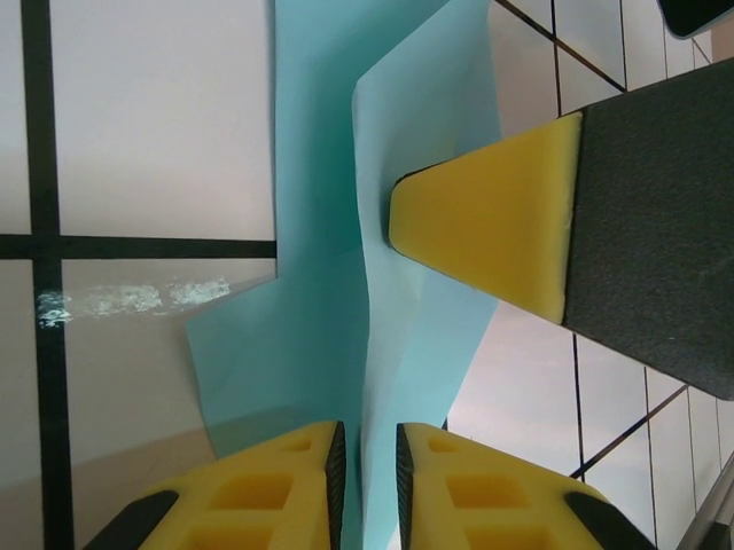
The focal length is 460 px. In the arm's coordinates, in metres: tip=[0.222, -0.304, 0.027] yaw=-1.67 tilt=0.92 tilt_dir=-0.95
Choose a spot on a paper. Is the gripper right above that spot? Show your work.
Paper: pixel (310, 345)
Spot straight below the gripper: (313, 426)
Offset right in the image ~ -0.001 m
Offset up in the image ~ 0.019 m
Image right, in the arm's axes = (cos(yaw), sin(yaw)) = (cos(-1.67), sin(-1.67)) = (-0.099, -0.995)
Image up, in the arm's axes = (-sin(yaw), cos(yaw)) = (0.995, -0.099)
Move = offset right * image right + offset up * image up = -0.001 * (-0.099, -0.995) + 0.019 * (0.995, -0.099) = (0.019, -0.001) m
New position = tip + move = (0.222, -0.304) + (0.019, -0.001) = (0.241, -0.305) m
Distance to move = sqrt(0.019**2 + (-0.001)**2) = 0.019 m
Lined up (within 0.02 m)? 0.019 < 0.02, so yes
